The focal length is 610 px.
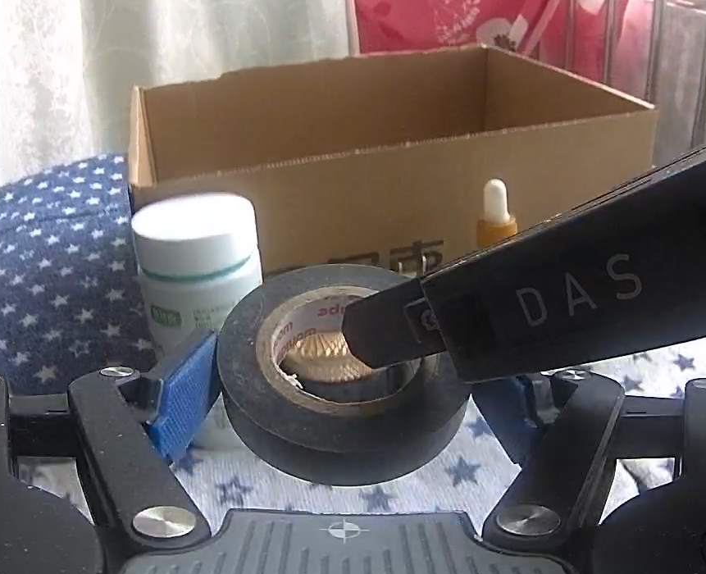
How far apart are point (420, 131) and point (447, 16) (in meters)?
1.068

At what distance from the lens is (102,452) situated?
78mm

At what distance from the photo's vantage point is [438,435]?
0.129 m

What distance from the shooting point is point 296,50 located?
3.984ft

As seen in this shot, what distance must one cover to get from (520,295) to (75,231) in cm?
45.1

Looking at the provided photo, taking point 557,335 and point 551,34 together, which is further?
point 551,34

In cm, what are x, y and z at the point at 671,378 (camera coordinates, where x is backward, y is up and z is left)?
(-29.0, -5.2, -16.5)

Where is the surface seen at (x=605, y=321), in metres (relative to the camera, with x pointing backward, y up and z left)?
(-0.073, -0.005, -0.032)

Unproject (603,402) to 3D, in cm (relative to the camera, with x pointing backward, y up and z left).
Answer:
(-9.2, -1.9, -4.0)

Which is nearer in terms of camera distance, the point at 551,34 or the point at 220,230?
the point at 220,230

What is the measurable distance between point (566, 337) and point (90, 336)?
1.056ft

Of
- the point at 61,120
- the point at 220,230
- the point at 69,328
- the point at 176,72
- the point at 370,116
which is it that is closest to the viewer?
the point at 220,230

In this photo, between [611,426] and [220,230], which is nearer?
[611,426]

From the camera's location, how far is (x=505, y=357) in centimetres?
9.1

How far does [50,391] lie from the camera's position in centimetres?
30.0

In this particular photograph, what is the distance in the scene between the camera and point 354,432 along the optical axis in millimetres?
126

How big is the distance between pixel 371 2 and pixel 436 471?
1.487m

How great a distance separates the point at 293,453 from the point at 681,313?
86 millimetres

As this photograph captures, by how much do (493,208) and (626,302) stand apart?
222mm

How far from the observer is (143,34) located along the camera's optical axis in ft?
3.097

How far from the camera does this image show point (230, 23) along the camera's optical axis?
1.120 m

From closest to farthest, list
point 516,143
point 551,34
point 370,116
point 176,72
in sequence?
point 516,143 < point 370,116 < point 176,72 < point 551,34

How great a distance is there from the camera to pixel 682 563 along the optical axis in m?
0.055
